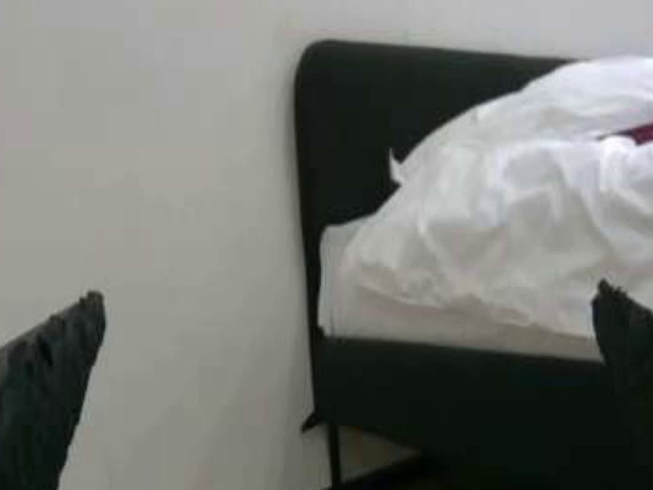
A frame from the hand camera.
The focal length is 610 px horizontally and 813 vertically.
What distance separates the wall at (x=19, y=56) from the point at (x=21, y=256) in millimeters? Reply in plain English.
Straight-line distance, the wall at (x=19, y=56) to the point at (x=21, y=256): 267 mm.
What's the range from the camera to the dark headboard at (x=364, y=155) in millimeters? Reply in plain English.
The dark headboard at (x=364, y=155) appears at a camera distance of 1411 mm.
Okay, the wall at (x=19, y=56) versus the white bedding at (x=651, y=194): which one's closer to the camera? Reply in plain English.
From the camera's viewpoint, the closer of the wall at (x=19, y=56) and the white bedding at (x=651, y=194) is the white bedding.
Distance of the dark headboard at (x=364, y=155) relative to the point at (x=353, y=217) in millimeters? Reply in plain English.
The straight-line distance between the point at (x=353, y=217) and the dark headboard at (x=364, y=155) is 110 mm.
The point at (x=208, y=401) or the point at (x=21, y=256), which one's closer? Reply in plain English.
Looking at the point at (x=21, y=256) and the point at (x=208, y=401), what sits nearer the lens is the point at (x=21, y=256).
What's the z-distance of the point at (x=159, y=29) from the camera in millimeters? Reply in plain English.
In camera coordinates, the point at (x=159, y=29) has a depth of 1215 mm.
